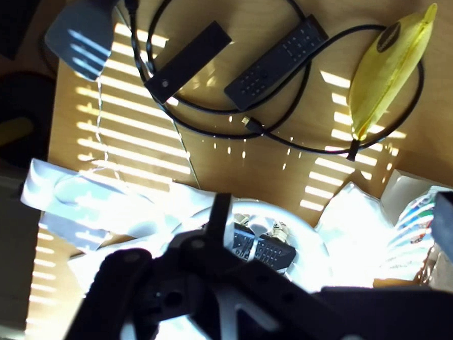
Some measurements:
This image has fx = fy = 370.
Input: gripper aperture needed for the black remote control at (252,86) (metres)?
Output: 0.047 metres
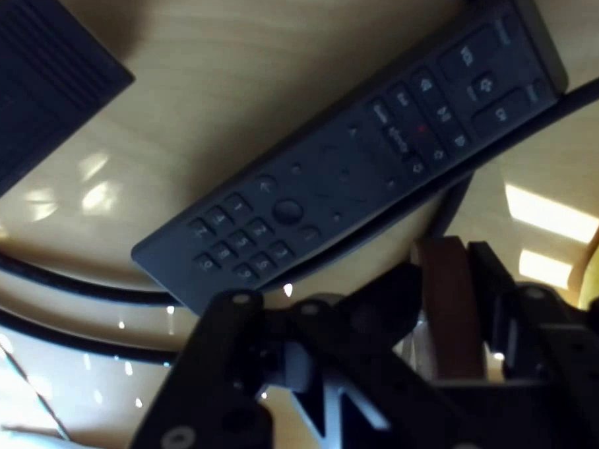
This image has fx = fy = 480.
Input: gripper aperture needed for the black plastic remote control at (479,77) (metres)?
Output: 0.043 metres
